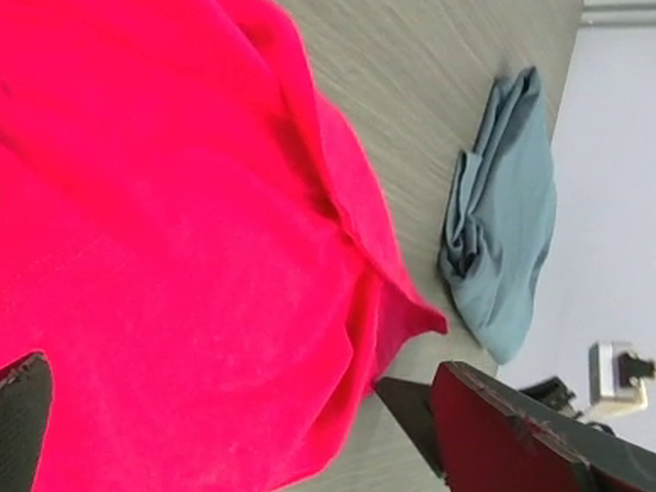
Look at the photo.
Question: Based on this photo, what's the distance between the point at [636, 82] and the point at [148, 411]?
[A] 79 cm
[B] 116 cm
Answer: [A] 79 cm

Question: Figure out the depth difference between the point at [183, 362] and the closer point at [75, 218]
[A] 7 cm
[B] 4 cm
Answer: [A] 7 cm

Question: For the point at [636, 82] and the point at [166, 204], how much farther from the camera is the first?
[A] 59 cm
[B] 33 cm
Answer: [A] 59 cm

